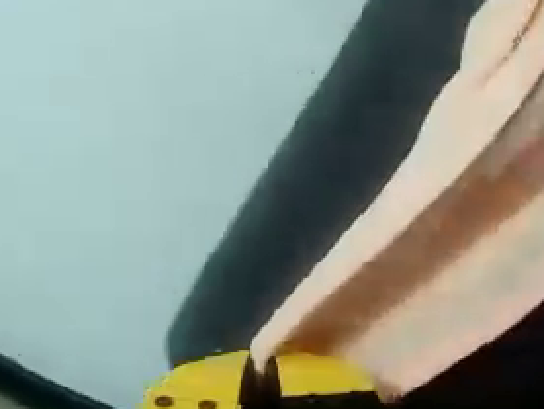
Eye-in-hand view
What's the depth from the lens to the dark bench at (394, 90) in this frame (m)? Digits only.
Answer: 0.483
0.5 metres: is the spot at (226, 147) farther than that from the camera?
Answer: Yes.
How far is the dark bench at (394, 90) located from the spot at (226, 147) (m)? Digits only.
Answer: 0.315
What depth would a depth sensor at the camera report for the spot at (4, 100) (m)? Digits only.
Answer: 0.551
